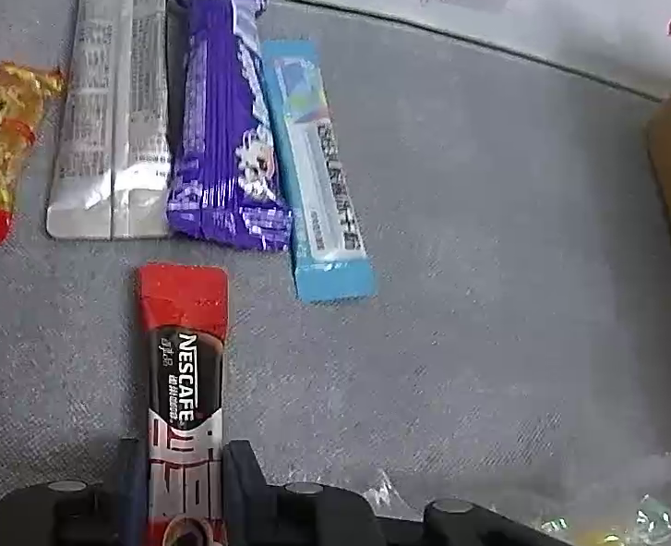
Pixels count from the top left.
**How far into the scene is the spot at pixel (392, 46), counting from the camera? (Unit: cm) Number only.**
28.9

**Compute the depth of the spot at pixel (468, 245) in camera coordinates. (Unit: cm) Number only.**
24.6

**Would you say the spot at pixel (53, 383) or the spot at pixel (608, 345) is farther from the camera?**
spot at pixel (608, 345)

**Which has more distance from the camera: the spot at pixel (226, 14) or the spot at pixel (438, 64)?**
spot at pixel (438, 64)

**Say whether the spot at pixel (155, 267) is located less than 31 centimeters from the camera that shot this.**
yes

